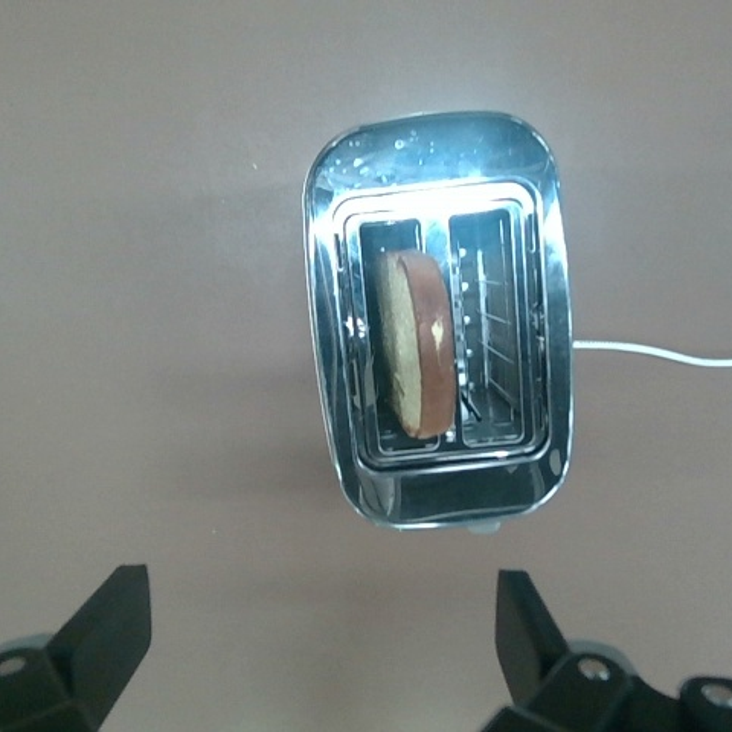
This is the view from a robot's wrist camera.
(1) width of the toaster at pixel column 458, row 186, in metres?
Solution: 0.155 m
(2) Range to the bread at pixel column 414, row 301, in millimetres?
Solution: 301 mm
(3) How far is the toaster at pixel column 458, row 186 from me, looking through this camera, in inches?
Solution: 13.3 in
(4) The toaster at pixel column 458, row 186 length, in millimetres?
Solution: 248 mm
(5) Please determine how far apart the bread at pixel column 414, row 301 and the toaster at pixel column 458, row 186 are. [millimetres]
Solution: 84 mm
